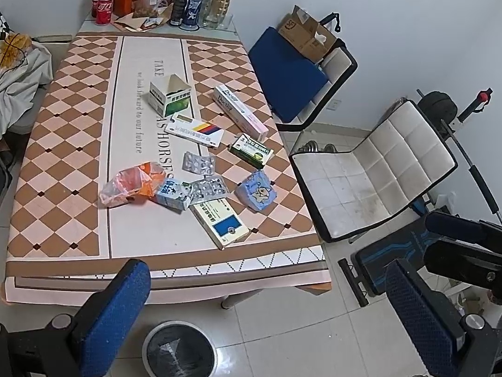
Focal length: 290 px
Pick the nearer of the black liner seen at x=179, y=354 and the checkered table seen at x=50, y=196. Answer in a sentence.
The checkered table is closest.
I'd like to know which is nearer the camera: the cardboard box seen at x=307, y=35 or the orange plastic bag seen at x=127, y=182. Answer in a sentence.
The orange plastic bag is closer.
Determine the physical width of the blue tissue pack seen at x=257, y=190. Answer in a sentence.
I'd put it at 8.2 centimetres.
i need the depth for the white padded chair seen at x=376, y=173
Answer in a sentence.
The depth is 131.9 centimetres.
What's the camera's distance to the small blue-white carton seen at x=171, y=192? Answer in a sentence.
It's about 53.8 centimetres away.
